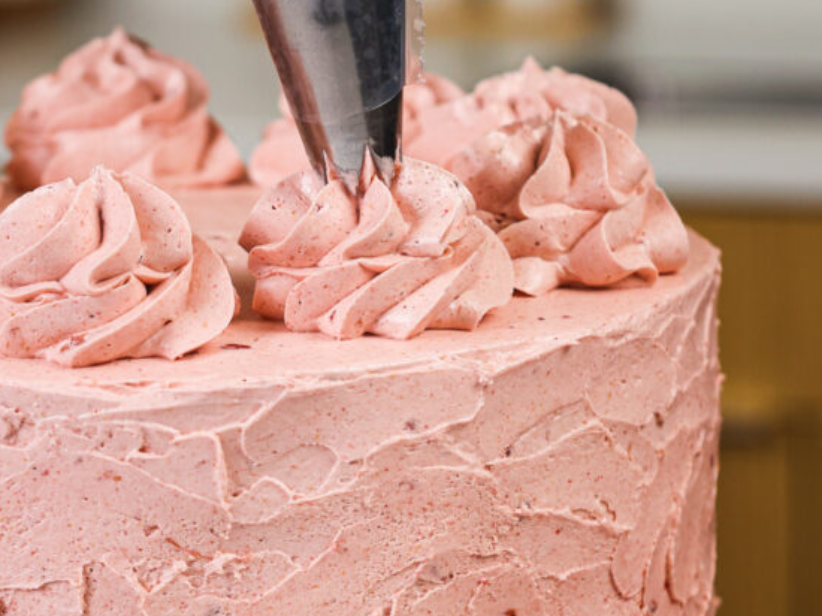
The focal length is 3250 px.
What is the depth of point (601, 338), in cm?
61.1
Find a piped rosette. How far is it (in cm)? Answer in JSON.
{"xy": [374, 256], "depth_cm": 60.8}
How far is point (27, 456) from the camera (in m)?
0.577
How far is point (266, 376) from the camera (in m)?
0.579
